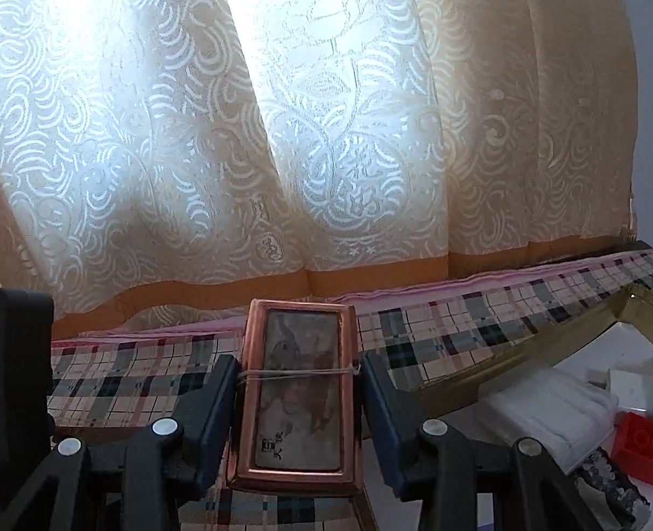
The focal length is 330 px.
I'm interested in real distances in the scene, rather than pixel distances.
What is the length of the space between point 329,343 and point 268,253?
0.189m

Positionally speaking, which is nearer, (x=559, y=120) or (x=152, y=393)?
(x=152, y=393)

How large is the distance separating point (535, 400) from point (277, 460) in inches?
5.61

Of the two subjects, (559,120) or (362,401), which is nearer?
(362,401)

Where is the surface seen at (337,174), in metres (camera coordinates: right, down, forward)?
(0.009, -0.074, 0.263)

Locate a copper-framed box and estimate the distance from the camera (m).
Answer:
[293,391], 0.105 m

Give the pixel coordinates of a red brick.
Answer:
(650, 452)

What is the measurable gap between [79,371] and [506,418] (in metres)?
0.361

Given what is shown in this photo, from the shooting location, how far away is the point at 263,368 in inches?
4.29

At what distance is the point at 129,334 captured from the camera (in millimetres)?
299

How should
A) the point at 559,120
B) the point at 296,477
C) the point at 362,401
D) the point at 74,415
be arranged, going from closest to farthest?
the point at 296,477, the point at 362,401, the point at 74,415, the point at 559,120

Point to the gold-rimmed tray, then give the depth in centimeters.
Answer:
(551, 340), 18.4 centimeters

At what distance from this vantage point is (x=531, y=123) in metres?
0.255

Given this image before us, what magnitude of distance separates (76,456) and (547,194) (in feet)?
1.338

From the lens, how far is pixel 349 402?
0.105m

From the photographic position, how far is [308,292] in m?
0.324

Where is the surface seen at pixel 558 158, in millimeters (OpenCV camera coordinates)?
(247, -114, 275)

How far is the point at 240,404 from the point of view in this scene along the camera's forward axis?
0.332ft

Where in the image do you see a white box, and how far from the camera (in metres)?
(548, 413), 0.132 metres

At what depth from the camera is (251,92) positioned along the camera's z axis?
0.727 feet

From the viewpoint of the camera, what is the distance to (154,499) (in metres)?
0.049
